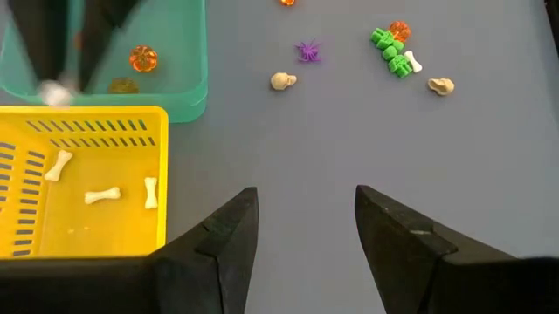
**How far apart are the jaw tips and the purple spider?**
21.6 centimeters

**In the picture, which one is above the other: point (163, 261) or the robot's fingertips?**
the robot's fingertips

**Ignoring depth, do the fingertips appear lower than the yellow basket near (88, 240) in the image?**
no

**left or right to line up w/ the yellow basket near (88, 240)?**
left

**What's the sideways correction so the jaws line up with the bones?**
14.6 centimeters to the left

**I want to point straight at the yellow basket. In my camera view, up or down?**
down

